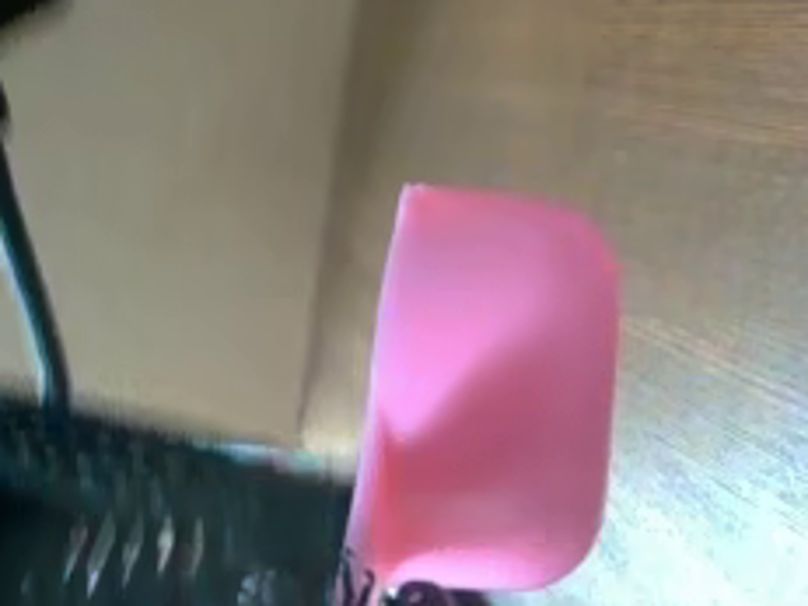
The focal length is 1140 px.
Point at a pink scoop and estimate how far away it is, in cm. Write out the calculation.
Position in the image: (484, 471)
Opposite edges: (468, 586), (517, 200)
Size in pixels = sqrt((517 - 468)**2 + (586 - 200)**2) = 389 px
Real size ~ 3.9 cm
Distance from the camera = focal length * real size / size in pixels = 1140 * 3.9 / 389 = 11.4 cm
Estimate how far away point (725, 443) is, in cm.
32.8
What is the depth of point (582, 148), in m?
0.45
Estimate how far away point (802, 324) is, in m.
0.30
